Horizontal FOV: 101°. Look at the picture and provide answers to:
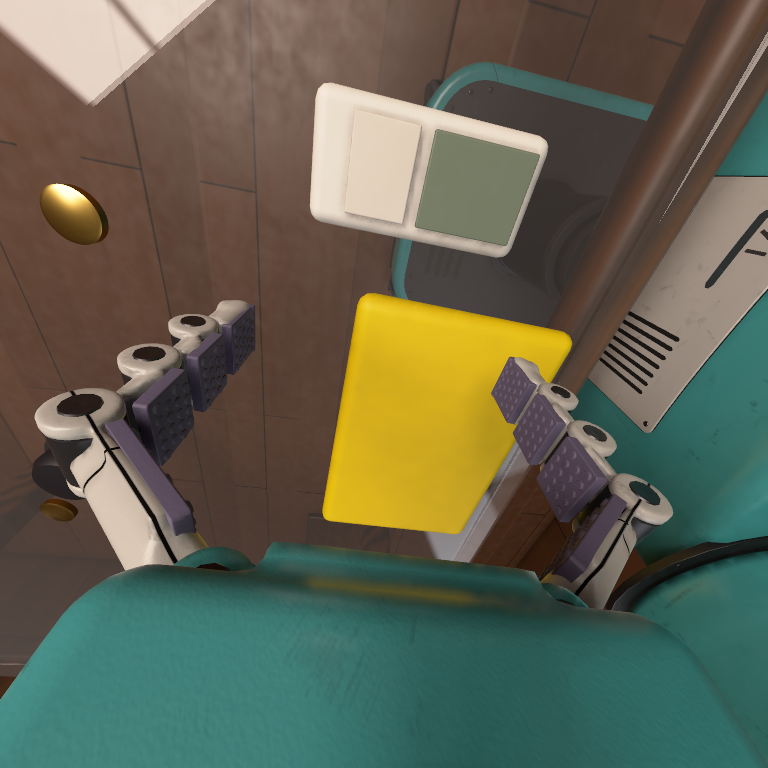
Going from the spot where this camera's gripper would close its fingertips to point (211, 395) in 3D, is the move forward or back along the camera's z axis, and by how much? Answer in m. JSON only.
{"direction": "back", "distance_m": 0.039}

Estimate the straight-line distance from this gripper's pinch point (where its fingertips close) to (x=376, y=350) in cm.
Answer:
4.8

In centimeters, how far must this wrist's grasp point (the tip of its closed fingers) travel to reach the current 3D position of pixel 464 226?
7.8

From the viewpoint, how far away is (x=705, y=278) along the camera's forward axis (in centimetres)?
22.4

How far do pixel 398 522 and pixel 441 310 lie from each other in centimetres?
20.5

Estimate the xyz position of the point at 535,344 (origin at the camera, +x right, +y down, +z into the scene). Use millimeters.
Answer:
(94, -24, 196)

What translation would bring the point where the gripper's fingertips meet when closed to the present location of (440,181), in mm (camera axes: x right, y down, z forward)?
(27, -81, 1)

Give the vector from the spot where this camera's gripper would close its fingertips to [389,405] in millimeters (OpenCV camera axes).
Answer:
(4, 30, 71)

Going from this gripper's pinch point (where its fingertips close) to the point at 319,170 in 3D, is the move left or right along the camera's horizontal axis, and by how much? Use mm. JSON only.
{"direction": "left", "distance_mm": 30}

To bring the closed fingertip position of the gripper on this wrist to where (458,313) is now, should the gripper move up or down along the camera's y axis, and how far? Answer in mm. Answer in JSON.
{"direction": "up", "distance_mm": 27}

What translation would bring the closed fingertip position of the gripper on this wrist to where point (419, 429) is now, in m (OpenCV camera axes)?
(0.026, 0.048, 0.084)

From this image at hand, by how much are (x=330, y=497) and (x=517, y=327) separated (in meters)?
0.202

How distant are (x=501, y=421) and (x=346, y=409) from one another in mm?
112

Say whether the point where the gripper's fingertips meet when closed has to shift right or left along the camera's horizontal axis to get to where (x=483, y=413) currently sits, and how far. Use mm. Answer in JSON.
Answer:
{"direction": "right", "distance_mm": 71}

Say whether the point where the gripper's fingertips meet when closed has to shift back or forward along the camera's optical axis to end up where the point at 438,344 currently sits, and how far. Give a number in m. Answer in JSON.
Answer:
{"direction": "forward", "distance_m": 0.046}

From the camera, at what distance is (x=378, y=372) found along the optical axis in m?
0.205

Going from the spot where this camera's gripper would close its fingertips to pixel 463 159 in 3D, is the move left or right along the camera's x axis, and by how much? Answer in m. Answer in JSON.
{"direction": "right", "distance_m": 0.037}

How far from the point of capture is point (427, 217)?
0.519 ft

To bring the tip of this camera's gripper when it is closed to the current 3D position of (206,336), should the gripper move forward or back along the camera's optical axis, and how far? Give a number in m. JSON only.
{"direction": "back", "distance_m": 0.040}

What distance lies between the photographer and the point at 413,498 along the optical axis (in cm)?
27.7
